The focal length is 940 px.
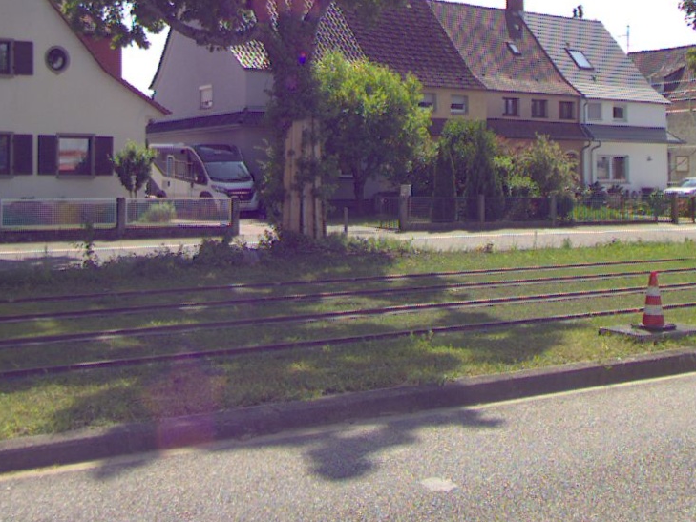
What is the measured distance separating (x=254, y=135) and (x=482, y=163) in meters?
10.2

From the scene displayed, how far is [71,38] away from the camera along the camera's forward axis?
2850 centimetres

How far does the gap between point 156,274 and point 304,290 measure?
2.56 meters

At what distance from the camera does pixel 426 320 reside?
9914 millimetres

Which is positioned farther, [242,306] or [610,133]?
[610,133]

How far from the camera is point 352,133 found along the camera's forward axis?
3429 centimetres

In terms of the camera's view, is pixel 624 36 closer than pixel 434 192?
No

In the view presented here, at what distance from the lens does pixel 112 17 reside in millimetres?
21692

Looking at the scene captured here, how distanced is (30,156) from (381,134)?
13.2m

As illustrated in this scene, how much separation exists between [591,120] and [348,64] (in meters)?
17.4

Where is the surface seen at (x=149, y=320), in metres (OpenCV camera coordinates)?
(-2.02, 0.57, 9.48)

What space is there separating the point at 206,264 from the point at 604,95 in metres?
38.6

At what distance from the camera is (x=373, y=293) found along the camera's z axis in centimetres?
1223

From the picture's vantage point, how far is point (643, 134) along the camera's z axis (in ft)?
167

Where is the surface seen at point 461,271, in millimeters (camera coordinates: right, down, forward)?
(1755, 141, 14953)

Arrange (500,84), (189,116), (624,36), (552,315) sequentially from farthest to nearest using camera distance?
(624,36)
(500,84)
(189,116)
(552,315)

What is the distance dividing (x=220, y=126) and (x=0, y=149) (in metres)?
11.6

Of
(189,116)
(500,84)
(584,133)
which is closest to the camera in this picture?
(189,116)

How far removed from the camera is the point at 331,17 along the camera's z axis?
1645 inches

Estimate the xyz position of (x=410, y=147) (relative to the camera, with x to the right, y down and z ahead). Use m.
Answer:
(2.29, -4.09, 35.05)

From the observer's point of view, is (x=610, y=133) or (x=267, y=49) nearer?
(x=267, y=49)

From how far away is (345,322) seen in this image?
9.85 metres

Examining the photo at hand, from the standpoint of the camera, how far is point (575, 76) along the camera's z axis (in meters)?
48.8
